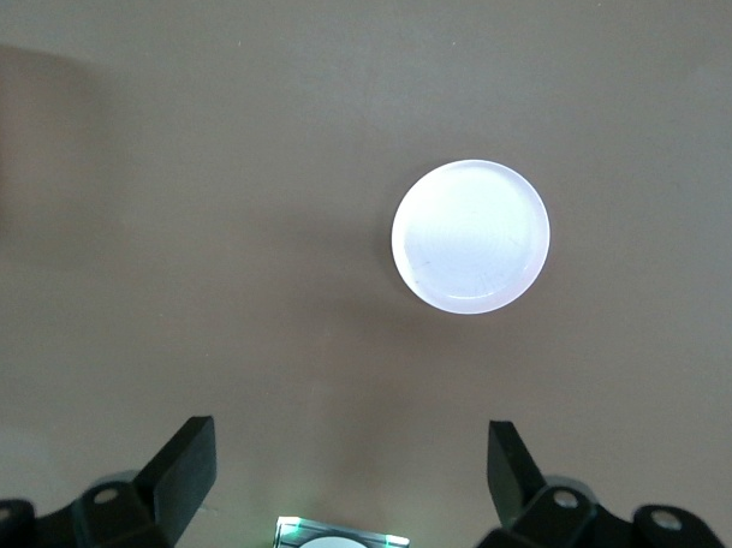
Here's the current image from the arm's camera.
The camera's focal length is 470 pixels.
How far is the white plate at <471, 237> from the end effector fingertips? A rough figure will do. 43 centimetres
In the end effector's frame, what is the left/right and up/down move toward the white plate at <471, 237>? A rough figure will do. right: 12 centimetres / up: 4 centimetres
